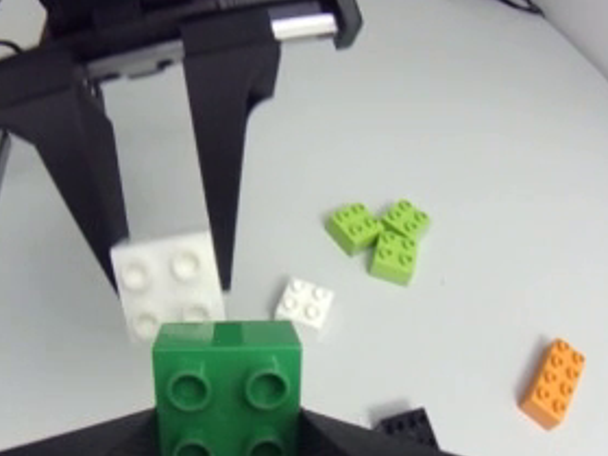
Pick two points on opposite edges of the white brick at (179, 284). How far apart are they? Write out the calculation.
Real size ≈ 3.0 cm
Opposite edges: (120, 296), (216, 277)
Apparent size = √((216 − 120)² + (296 − 277)²) = 98 px
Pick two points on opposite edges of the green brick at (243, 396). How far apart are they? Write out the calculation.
Real size ≈ 3.3 cm
Opposite edges: (156, 399), (300, 395)
Apparent size = √((300 − 156)² + (399 − 395)²) = 144 px
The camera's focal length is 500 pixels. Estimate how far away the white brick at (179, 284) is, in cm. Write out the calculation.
Depth = focal length × real size ÷ apparent size = 500 × 3.0 ÷ 98 = 15.3 cm
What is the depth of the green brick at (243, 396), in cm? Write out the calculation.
Depth = focal length × real size ÷ apparent size = 500 × 3.3 ÷ 144 = 11.5 cm
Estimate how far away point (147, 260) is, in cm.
14.6
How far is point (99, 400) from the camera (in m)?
0.308
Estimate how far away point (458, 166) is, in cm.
43.9
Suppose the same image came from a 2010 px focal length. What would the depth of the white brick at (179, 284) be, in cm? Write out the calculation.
Depth = focal length × real size ÷ apparent size = 2010 × 3.0 ÷ 98 = 61.5 cm
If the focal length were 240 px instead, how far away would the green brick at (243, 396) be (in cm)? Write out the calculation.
Depth = focal length × real size ÷ apparent size = 240 × 3.3 ÷ 144 = 5.5 cm
